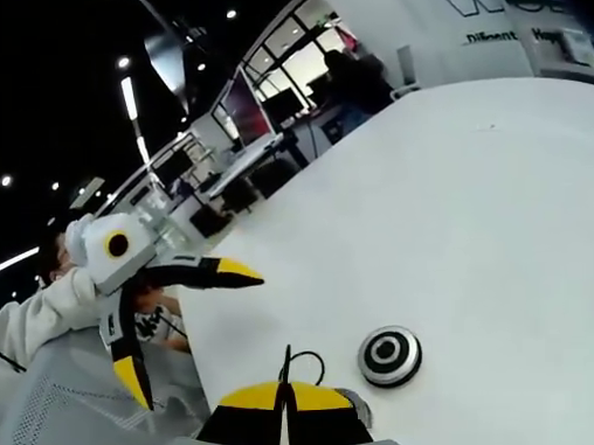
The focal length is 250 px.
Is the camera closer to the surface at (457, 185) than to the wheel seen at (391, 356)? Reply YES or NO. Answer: NO
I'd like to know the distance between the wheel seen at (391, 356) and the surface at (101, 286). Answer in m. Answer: Approx. 0.250 metres
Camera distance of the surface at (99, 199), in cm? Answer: Approx. 393.0 centimetres
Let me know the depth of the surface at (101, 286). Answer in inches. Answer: Approx. 6.9 inches
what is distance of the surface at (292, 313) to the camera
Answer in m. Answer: Approx. 0.242 metres
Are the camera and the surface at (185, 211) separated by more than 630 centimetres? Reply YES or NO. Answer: NO
